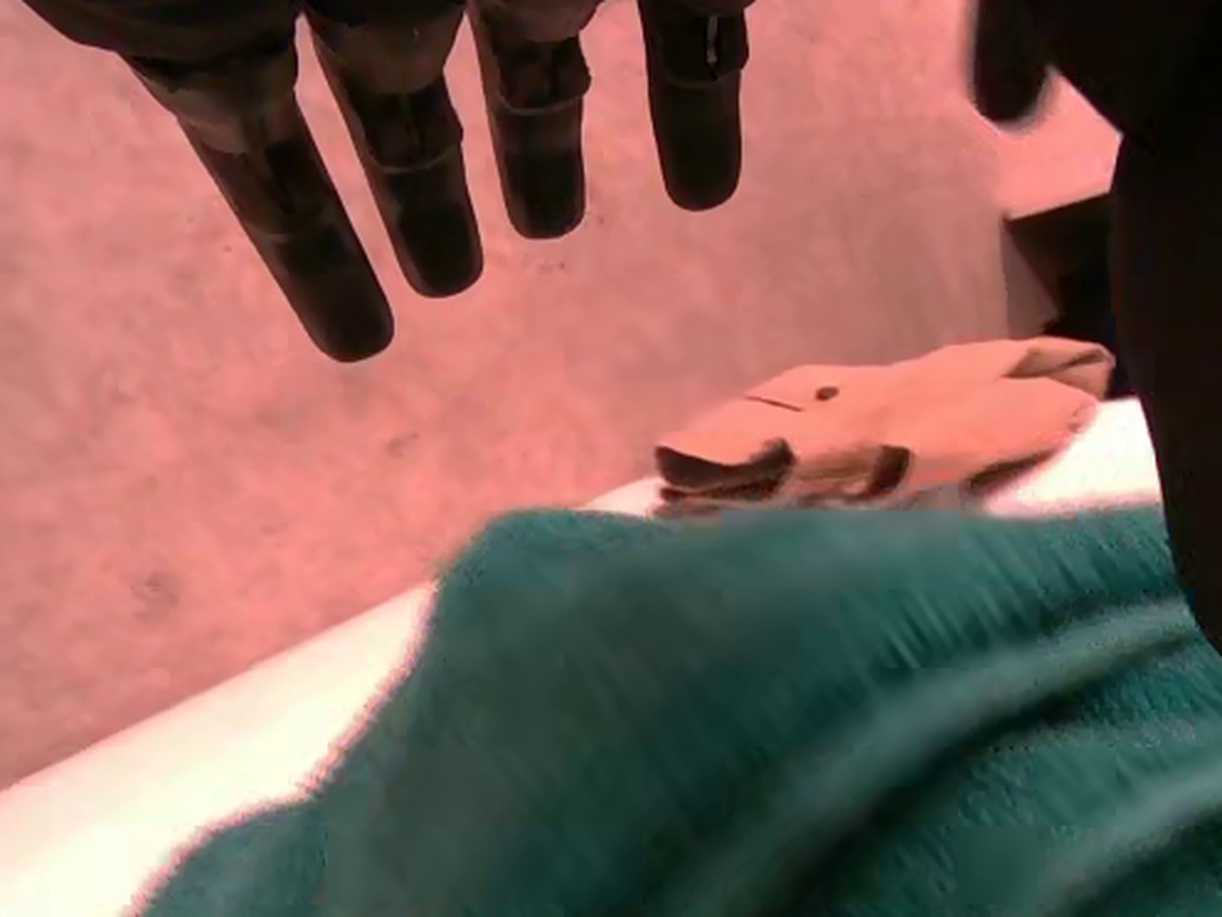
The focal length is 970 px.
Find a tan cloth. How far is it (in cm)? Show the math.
Pixel: (816, 437)
Edges: (659, 460), (1096, 401)
Size in the image = √((1096 - 659)² + (460 - 401)²) = 441 px
True size ≈ 27.1 cm
Depth = focal length × true size / size in the image = 970 × 27.1 / 441 = 59.6 cm
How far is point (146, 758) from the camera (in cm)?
52.7
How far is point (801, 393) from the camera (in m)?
0.669
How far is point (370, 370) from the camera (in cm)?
74.2
